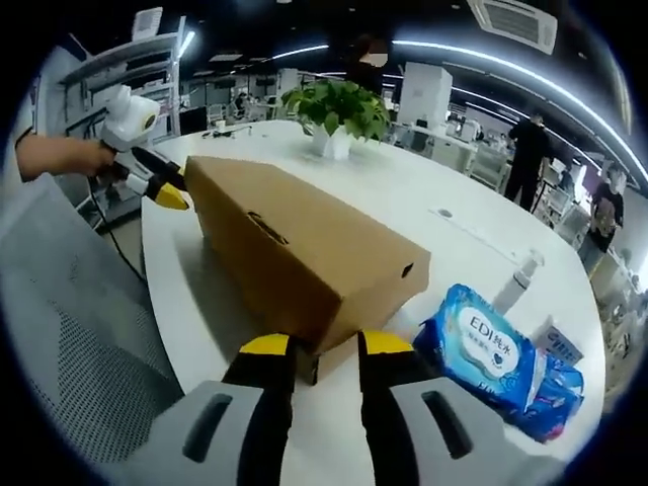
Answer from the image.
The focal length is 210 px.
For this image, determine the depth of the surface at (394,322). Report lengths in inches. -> 9.1 inches.
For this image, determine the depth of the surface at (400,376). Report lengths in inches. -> 2.6 inches.
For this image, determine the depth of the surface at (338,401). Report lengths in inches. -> 6.1 inches.
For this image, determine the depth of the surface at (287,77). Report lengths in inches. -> 194.8 inches.
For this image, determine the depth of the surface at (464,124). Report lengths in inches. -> 155.9 inches.
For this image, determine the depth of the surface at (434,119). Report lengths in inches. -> 158.6 inches.
